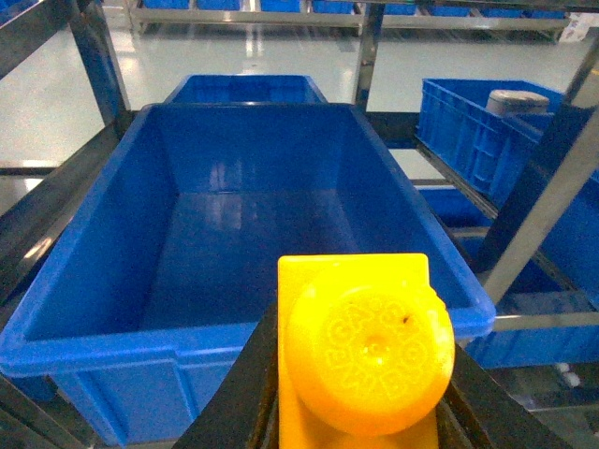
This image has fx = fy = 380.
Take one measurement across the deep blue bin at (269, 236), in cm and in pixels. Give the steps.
Physical span ≈ 38.9 cm
Opposite edges: (8, 324), (413, 188)
Span in the image = √((413 - 8)² + (324 - 188)²) = 427 px
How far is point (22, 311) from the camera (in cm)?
27.3
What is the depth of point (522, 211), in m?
0.393
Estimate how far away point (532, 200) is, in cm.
37.8
